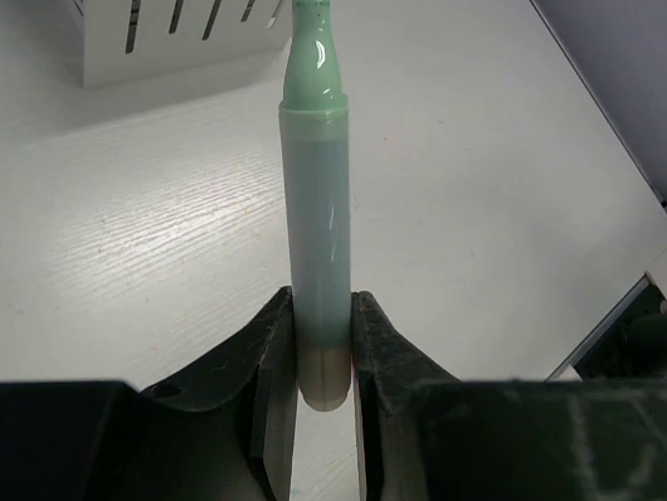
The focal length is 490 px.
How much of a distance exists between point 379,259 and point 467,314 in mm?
102

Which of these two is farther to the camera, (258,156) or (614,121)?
(614,121)

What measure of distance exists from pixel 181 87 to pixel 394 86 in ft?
0.73

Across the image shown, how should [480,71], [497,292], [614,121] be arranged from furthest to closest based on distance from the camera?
[614,121] > [480,71] > [497,292]

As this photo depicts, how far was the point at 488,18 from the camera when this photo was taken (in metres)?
0.64

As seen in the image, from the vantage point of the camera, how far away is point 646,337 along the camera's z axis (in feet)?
1.66

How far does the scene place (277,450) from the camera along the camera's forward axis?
70 millimetres

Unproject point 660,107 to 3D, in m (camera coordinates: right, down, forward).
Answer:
(0.466, -0.204, 0.681)

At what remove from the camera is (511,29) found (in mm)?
651

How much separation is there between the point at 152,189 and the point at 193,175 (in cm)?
3.3

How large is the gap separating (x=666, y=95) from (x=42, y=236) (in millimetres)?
770

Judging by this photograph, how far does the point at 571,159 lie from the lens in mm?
615

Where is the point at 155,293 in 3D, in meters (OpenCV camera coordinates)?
(-0.124, 0.030, 0.345)

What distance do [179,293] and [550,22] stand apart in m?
0.70

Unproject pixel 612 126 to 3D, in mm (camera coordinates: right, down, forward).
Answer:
(401, -178, 690)

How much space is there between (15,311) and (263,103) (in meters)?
0.25

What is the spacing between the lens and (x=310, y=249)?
109mm

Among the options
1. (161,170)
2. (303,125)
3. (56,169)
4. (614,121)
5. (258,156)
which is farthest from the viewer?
(614,121)

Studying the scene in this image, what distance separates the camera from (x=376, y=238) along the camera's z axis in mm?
443

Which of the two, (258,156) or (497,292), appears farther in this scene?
(497,292)

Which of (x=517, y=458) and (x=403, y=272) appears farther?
(x=403, y=272)

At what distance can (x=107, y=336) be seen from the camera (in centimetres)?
32.4

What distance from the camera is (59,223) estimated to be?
333 millimetres
